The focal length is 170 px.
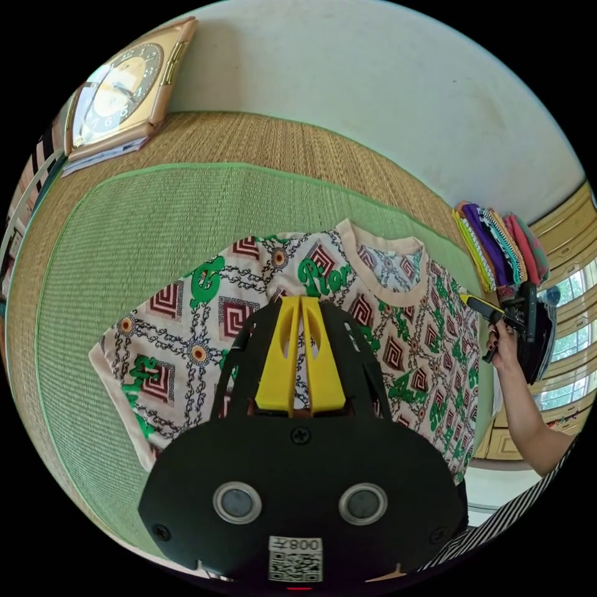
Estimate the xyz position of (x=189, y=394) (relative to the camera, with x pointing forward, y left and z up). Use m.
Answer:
(0.134, 0.106, -0.085)

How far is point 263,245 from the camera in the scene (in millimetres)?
191

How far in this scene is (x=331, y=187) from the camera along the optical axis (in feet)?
0.89

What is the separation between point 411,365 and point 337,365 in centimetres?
22.9

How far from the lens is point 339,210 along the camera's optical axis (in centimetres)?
26.0

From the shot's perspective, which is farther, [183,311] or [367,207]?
[367,207]

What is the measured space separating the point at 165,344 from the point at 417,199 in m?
0.66

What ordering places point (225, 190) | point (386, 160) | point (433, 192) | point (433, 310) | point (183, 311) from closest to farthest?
1. point (183, 311)
2. point (225, 190)
3. point (433, 310)
4. point (386, 160)
5. point (433, 192)

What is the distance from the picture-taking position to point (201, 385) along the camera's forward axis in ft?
0.46

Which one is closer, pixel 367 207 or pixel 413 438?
pixel 413 438

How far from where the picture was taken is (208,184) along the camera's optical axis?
0.651ft

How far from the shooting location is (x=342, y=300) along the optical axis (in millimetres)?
214

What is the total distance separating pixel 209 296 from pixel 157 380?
0.332 ft

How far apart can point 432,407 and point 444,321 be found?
0.17 meters

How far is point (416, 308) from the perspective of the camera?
26.3 centimetres

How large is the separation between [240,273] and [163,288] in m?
0.09

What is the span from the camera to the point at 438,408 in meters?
0.23

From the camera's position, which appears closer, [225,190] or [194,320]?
[194,320]

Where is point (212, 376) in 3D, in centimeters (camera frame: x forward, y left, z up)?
(14.6, 8.4, -6.7)

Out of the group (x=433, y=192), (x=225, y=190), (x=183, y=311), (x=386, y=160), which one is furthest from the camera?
(x=433, y=192)

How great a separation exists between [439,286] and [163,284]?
478 mm

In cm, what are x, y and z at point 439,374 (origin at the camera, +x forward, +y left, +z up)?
(25.2, -26.0, -12.9)

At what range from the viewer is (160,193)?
17.1cm
